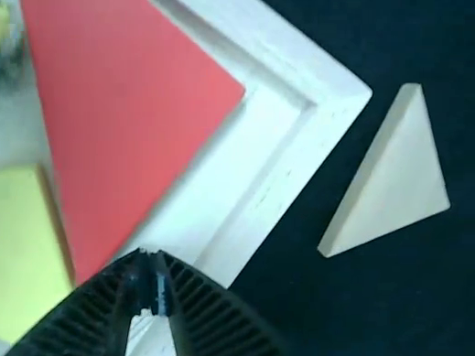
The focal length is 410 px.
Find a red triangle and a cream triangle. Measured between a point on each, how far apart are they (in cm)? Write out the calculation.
Red triangle: pixel (122, 113), depth: about 10.9 cm
Cream triangle: pixel (391, 178), depth: about 11.1 cm
Difference in the image plane: about 7.3 cm
Depth difference = 11.1 - 10.9 = 0.2 cm
Straight-line distance = sqrt(difference in the image plane^2 + depth difference^2) = sqrt(7.3^2 + 0.2^2) = 7.3 cm
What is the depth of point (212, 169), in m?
0.115
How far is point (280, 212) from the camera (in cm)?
11.9
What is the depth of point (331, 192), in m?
0.119
